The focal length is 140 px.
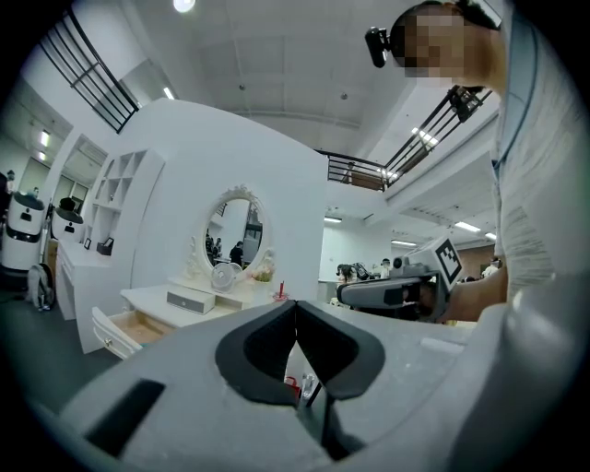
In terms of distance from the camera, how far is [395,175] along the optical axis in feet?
9.909

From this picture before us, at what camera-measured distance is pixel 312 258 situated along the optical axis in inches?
38.42

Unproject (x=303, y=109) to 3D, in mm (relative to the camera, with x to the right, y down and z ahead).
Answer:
(290, -4161, 3769)

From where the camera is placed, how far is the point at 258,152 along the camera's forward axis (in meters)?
1.101

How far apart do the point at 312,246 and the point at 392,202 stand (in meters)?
2.794

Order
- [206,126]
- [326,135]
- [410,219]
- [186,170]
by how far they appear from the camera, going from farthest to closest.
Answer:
[326,135] → [410,219] → [206,126] → [186,170]

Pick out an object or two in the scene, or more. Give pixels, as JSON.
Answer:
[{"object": "drawer", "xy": [124, 327]}]

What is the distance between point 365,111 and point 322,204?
4945 millimetres

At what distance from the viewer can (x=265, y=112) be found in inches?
155.33

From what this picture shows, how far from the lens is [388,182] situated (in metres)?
3.091

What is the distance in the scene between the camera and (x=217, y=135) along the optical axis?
3.758ft

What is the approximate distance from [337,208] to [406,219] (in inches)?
81.96

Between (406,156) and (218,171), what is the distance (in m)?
3.733

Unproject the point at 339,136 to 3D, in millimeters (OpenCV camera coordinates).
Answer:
(1665, -3592, 4477)

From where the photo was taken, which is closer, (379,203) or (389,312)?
(389,312)

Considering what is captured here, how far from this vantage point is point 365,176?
3188 millimetres

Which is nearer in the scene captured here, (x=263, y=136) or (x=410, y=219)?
(x=263, y=136)

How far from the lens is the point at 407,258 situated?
187 millimetres
